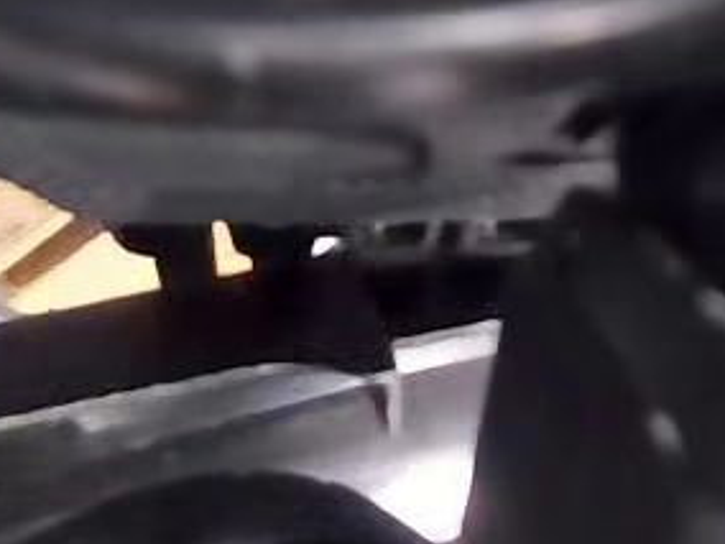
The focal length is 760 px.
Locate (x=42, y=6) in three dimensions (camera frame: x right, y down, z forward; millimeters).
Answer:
(-20, -16, 48)

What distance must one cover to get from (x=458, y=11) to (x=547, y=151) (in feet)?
0.049

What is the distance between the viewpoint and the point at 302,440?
12.6 centimetres

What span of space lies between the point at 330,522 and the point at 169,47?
3.77 inches

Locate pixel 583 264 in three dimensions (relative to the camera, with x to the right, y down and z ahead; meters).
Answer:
(0.016, 0.000, 0.058)

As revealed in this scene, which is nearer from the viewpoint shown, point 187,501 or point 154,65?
point 154,65

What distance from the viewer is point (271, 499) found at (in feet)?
0.416

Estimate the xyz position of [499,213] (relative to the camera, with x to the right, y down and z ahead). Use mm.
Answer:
(12, -5, 70)

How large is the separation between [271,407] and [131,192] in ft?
0.191

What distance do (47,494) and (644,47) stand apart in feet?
0.366

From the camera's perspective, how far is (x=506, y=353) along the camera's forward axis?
0.068 meters

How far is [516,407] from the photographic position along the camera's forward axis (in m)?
0.065

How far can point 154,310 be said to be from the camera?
0.402 feet

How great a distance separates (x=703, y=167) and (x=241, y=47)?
0.104ft

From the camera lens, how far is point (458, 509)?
14.4 cm

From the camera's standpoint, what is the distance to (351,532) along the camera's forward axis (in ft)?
0.412

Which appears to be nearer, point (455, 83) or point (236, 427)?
point (455, 83)

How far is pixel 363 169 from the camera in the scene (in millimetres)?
61

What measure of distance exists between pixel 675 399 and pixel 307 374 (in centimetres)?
7.3

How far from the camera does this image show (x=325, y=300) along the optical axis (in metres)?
0.126

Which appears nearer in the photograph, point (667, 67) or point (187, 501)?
point (667, 67)
